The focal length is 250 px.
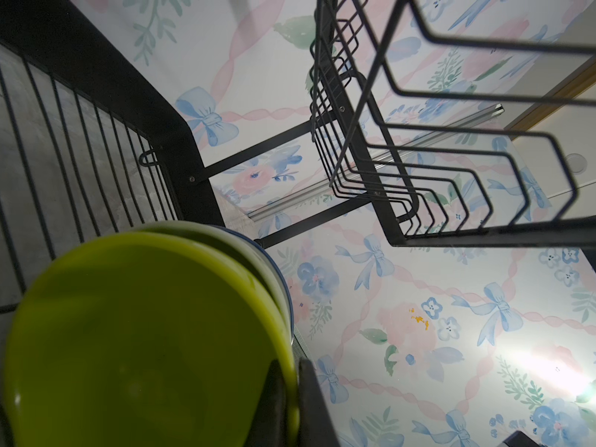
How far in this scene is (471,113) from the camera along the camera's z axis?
0.872 m

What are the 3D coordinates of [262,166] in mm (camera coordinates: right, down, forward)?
(-88, -130, 614)

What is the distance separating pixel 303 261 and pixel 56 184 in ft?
2.391

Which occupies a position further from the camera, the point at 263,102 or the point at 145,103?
the point at 263,102

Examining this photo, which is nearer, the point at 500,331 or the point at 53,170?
the point at 53,170

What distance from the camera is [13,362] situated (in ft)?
0.264

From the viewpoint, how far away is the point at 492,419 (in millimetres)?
723

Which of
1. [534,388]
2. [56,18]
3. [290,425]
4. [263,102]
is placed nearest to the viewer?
[290,425]

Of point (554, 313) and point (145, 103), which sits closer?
point (145, 103)

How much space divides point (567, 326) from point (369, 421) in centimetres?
63.2

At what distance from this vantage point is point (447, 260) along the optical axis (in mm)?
809

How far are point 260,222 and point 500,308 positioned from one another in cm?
79.2

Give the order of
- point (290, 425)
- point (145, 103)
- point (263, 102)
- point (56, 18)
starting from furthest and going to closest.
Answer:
1. point (263, 102)
2. point (145, 103)
3. point (56, 18)
4. point (290, 425)

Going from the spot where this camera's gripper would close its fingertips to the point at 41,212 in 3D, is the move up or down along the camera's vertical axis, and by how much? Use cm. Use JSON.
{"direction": "up", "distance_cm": 5.8}

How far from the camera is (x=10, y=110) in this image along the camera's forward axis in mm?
137

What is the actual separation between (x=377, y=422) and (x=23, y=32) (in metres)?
0.985

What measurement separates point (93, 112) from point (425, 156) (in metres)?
0.919

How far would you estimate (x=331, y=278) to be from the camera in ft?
2.728

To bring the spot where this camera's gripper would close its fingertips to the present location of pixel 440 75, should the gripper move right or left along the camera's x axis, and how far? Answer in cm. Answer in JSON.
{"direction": "right", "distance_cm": 33.0}

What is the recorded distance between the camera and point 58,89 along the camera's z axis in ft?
0.593

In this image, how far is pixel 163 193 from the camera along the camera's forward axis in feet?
0.912

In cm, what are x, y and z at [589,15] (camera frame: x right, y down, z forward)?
(67.2, -45.0, 60.3)

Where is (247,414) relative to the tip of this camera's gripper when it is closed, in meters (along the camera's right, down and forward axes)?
(-0.021, 0.031, 0.020)

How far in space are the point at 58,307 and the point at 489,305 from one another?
0.979 m

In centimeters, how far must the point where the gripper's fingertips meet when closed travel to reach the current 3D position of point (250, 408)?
4.0

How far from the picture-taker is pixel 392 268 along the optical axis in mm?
821

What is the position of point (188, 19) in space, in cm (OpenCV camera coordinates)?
(-11.5, -19.9, 26.0)
